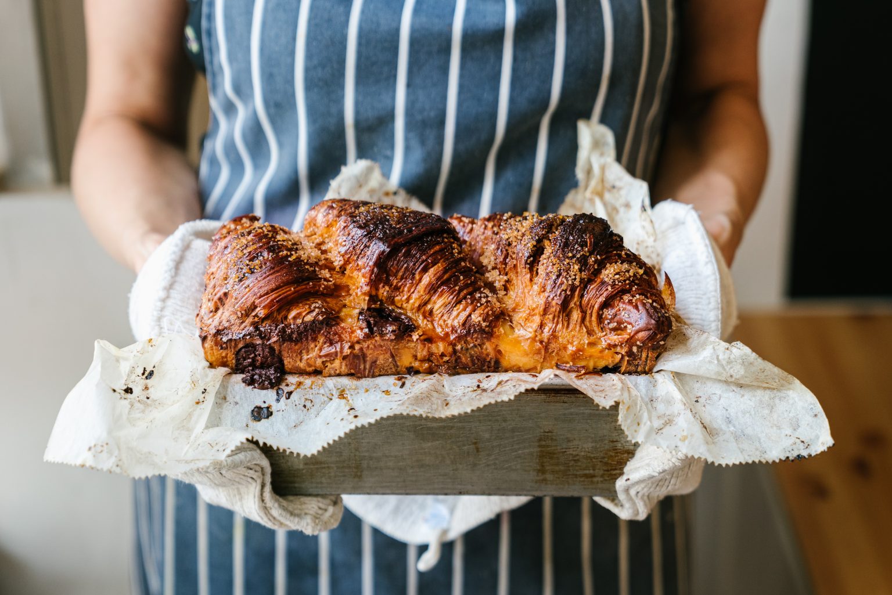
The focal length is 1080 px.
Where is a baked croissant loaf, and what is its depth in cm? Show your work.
Location: (426, 295)
Endpoints: (205, 292), (672, 299)
Size in pixels = √((672 − 205)² + (299 − 292)²) = 467 px
Actual size ≈ 23.8 cm
Depth = focal length × actual size ÷ size in pixels = 1080 × 23.8 ÷ 467 = 55.0 cm
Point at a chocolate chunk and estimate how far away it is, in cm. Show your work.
Location: (385, 322)
Endpoints: (359, 317), (414, 327)
Size in pixels = √((414 − 359)² + (327 − 317)²) = 56 px
Actual size ≈ 2.8 cm
Depth = focal length × actual size ÷ size in pixels = 1080 × 2.8 ÷ 56 = 54.0 cm
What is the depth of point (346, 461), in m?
0.548
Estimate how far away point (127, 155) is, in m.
0.736
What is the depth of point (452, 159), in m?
0.701
